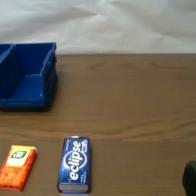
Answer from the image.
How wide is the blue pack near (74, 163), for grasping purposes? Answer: 0.039 m
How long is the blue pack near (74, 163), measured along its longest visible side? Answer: 0.079 m
